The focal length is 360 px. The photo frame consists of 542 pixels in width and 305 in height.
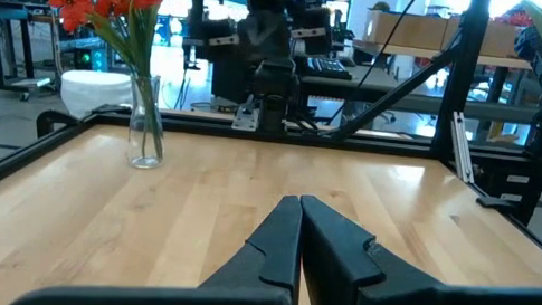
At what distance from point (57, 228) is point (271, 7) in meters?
0.401

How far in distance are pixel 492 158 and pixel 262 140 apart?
1.621 feet

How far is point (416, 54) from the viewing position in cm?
231.4

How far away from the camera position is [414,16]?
230.7cm

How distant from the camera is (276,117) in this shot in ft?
2.500

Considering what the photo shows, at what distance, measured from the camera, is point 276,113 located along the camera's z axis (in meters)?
0.759

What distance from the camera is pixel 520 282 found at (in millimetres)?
400

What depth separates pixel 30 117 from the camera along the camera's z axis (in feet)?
11.458

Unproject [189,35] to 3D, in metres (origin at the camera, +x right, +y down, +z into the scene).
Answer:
(-0.300, -0.430, 1.327)

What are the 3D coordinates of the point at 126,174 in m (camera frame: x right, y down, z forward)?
(-0.219, 0.034, 0.547)

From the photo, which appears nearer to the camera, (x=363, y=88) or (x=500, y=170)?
(x=500, y=170)

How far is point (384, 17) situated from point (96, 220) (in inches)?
93.50

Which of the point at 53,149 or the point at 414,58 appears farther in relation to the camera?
the point at 414,58

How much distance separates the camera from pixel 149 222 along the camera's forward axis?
43.2 cm

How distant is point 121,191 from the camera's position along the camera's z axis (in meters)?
0.496

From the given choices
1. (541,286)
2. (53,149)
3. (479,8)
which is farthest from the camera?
(479,8)

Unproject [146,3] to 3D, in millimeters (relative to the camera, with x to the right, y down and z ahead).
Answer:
(-155, -186, 451)

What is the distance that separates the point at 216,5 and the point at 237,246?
3.661 feet

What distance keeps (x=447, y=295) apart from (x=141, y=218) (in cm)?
44.3

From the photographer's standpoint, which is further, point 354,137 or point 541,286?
point 354,137

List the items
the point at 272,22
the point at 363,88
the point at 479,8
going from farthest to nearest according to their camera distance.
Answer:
1. the point at 363,88
2. the point at 479,8
3. the point at 272,22

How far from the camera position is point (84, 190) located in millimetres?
488

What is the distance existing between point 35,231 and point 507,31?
2795 millimetres
